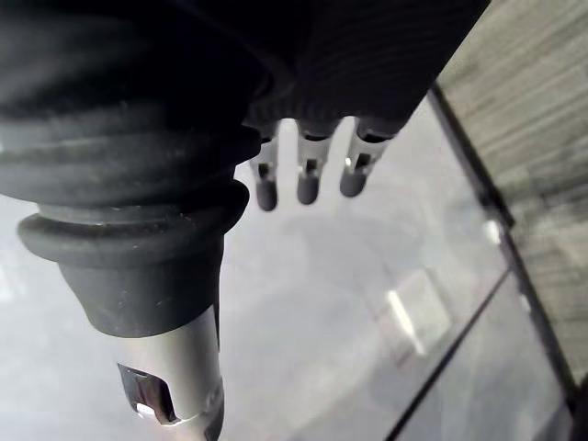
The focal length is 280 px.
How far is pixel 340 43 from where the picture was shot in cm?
6.4

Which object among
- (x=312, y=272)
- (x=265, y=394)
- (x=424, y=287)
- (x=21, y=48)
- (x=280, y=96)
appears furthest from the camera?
(x=424, y=287)

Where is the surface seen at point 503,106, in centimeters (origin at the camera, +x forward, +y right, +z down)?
(47.9, 37.8, -22.0)

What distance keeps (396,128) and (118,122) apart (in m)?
0.107

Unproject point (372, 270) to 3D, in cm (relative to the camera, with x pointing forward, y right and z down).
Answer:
(36.9, 11.4, 5.2)

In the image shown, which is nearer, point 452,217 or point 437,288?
point 437,288

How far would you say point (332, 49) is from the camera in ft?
0.213

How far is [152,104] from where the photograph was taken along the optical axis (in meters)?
0.043

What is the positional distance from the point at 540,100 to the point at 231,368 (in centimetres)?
60.3

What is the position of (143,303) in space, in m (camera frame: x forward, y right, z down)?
(0.058, -0.030, 0.015)

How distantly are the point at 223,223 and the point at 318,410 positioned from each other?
0.275 m

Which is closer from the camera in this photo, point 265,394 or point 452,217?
point 265,394

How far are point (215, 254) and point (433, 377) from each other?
42.6 cm

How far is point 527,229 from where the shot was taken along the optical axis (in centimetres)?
51.7

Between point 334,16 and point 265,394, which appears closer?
point 334,16

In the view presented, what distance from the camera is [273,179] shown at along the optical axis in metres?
0.175

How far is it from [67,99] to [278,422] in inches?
10.96

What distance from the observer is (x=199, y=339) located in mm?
70

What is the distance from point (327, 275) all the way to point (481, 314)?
0.352m

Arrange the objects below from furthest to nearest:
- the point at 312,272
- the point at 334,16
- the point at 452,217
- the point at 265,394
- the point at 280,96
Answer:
the point at 452,217 > the point at 312,272 > the point at 265,394 > the point at 280,96 > the point at 334,16

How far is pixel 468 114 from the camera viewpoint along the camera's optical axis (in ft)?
1.711

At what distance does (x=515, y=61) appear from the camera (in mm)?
445

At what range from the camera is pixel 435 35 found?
66 millimetres
